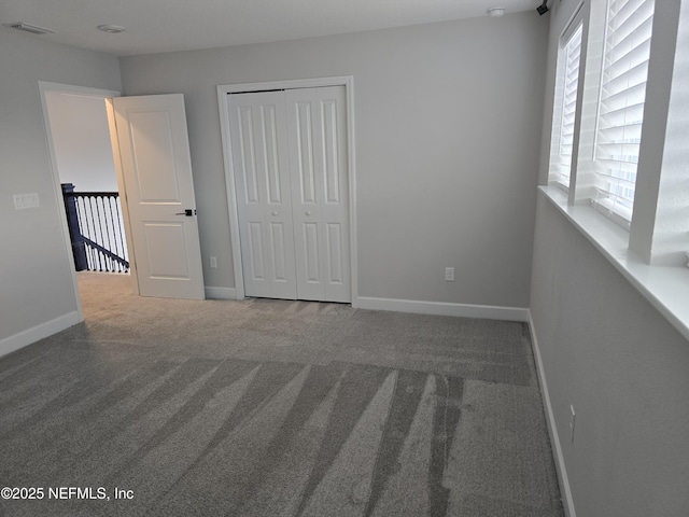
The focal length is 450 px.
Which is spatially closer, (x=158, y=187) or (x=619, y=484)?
(x=619, y=484)

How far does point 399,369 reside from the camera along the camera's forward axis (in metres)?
3.12

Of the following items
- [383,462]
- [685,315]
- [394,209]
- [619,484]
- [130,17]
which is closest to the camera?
[685,315]

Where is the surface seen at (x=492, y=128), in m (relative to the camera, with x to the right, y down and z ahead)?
(1.22, -1.07, 3.72)

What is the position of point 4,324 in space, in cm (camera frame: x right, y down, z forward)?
(-271, 53, 359)

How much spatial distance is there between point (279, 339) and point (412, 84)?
2422 millimetres

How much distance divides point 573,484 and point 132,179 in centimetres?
466

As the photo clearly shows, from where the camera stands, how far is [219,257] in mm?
4812

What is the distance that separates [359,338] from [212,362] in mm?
1154

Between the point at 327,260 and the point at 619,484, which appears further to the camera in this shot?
the point at 327,260

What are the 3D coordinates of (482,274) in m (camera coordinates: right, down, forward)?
(1.23, 0.14, 4.01)

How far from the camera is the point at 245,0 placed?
9.69 ft

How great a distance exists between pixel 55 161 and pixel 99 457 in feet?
9.18

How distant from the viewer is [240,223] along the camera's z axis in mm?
4680

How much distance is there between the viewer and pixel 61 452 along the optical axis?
7.70 feet

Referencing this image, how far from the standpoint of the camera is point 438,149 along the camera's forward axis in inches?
153

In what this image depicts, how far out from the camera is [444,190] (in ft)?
12.9

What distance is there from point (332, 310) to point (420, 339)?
104cm

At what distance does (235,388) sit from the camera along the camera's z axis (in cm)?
294

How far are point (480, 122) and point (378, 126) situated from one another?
0.87 m

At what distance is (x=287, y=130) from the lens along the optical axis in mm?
4273

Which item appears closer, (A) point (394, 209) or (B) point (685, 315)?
(B) point (685, 315)

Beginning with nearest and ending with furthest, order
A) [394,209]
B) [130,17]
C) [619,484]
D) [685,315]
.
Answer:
1. [685,315]
2. [619,484]
3. [130,17]
4. [394,209]
